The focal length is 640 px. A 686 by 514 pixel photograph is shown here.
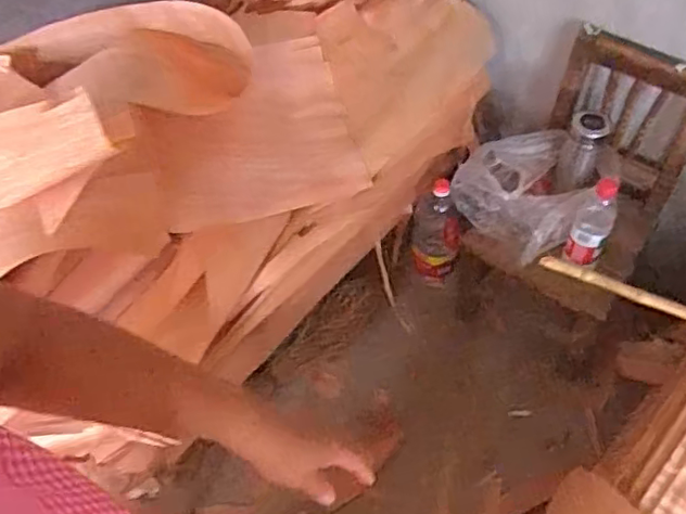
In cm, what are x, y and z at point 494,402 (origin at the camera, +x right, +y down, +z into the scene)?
(34.7, 33.5, 147.6)

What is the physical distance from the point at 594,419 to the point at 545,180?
512 millimetres

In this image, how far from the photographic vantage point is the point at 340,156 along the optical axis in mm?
1252

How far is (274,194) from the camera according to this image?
1.185 m

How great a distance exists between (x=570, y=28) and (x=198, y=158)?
2.686ft

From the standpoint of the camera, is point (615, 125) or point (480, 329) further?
point (480, 329)

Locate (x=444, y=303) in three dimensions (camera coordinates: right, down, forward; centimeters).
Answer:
(25.5, 11.6, 161.6)

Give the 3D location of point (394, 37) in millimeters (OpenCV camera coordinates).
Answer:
(112, -479, 1404)

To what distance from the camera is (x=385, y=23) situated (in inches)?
55.61

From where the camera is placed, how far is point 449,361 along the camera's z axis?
155.3 cm

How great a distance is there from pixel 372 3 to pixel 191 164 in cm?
60.2

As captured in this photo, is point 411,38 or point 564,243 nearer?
point 564,243

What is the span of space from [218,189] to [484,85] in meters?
0.614

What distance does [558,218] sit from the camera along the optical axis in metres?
1.232

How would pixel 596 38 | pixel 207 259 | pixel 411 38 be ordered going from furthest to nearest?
pixel 411 38, pixel 596 38, pixel 207 259

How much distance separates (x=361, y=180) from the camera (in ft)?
3.889

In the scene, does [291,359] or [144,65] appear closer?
[144,65]

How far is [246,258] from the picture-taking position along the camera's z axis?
3.647 feet

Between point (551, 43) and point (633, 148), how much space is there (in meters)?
0.286

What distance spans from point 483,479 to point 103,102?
1052 millimetres

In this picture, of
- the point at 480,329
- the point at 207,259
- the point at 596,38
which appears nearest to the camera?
the point at 207,259

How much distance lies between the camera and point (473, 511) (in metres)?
1.336

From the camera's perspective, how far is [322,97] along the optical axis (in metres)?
1.369
